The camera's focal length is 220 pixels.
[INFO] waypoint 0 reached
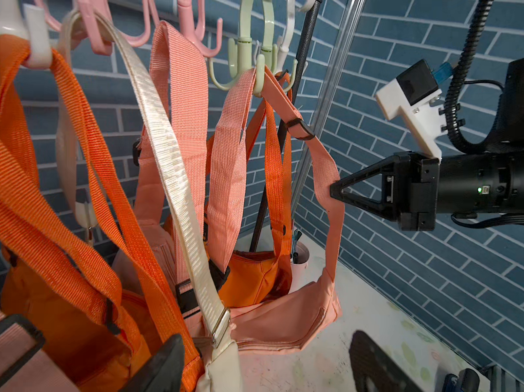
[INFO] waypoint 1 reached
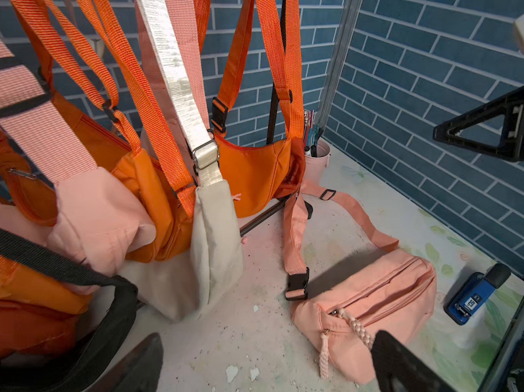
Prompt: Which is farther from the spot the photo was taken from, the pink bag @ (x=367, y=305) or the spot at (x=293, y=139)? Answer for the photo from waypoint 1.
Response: the spot at (x=293, y=139)

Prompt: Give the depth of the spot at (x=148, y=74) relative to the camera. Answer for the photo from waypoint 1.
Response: ~244 mm

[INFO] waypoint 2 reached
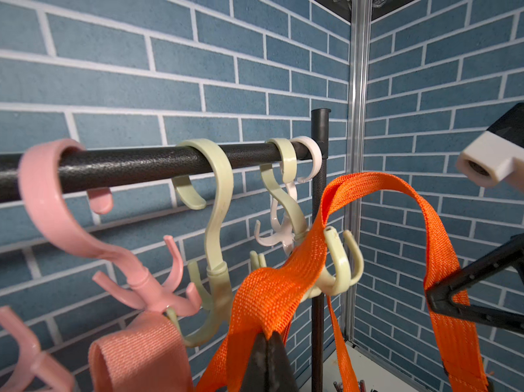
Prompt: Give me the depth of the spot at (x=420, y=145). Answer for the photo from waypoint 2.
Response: ~486 mm

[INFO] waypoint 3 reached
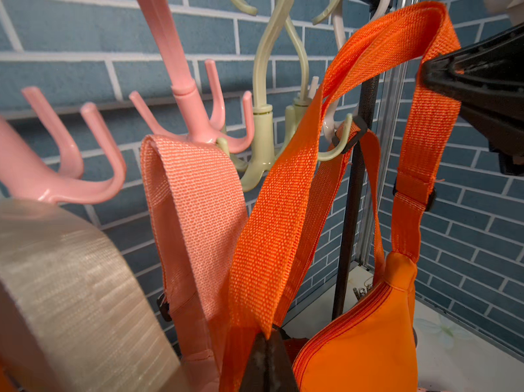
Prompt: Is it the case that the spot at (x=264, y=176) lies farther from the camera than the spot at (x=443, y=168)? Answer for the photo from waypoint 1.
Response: nope

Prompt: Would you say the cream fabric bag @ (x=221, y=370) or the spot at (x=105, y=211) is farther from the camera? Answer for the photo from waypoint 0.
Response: the cream fabric bag @ (x=221, y=370)

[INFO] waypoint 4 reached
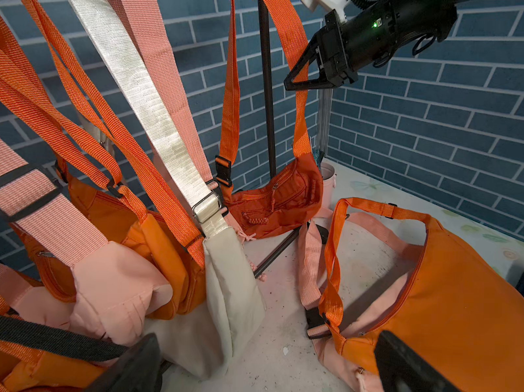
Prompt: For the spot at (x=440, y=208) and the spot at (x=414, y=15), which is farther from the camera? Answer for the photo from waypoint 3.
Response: the spot at (x=440, y=208)

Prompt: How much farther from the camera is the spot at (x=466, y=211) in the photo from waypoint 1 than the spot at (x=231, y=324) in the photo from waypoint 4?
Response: 313 mm

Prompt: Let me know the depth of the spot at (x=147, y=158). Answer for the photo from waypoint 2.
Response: ~114 mm

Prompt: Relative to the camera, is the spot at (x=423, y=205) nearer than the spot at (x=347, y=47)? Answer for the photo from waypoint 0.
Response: yep

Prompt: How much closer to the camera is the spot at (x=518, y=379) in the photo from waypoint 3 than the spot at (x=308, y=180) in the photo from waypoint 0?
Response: 426 mm

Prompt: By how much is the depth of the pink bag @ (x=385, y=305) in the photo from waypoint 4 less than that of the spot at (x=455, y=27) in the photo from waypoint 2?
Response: 87 mm

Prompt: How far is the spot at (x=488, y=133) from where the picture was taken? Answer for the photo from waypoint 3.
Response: ~119 mm

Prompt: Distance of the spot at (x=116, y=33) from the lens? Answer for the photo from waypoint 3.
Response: ~230 mm

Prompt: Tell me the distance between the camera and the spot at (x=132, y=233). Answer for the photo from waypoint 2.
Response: ~288 mm

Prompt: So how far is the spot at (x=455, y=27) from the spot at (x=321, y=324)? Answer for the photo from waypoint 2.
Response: ~552 mm

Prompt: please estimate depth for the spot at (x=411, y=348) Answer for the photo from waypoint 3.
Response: ~219 mm

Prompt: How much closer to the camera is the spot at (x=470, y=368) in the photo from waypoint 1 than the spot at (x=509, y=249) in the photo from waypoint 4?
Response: 115 mm

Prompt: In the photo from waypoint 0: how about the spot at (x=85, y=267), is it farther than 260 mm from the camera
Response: nope

